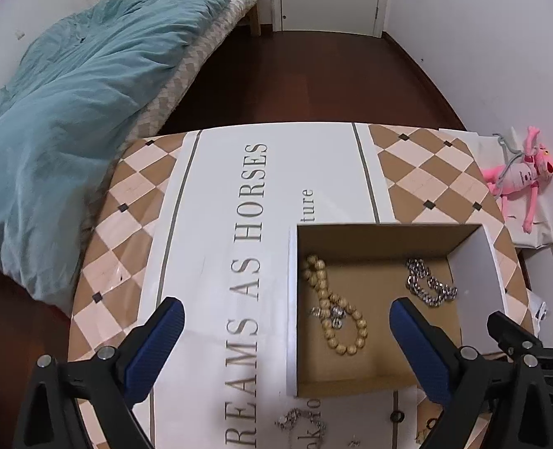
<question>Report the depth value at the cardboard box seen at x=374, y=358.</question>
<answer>around 0.187 m</answer>
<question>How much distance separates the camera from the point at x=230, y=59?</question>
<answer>around 1.370 m</answer>
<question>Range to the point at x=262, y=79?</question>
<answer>around 1.203 m</answer>
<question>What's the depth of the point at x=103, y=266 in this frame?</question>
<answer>around 0.242 m</answer>
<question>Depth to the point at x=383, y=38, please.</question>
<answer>around 1.601 m</answer>
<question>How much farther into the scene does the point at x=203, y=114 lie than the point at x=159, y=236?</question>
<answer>around 0.801 m</answer>
